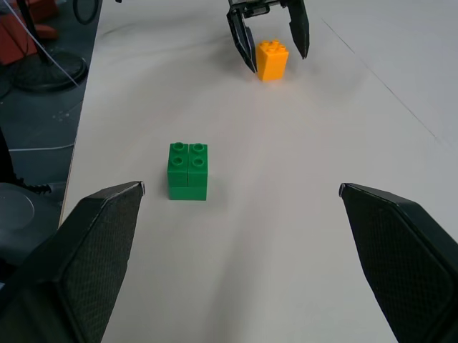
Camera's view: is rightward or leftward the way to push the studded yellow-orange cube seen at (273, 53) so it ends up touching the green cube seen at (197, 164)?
leftward
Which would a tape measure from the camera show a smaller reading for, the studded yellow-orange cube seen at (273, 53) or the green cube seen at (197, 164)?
the green cube
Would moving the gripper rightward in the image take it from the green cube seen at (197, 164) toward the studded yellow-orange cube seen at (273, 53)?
yes
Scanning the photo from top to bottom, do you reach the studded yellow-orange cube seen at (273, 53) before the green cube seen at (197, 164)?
yes
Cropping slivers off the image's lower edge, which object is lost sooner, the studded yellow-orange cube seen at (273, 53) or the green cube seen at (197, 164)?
the green cube
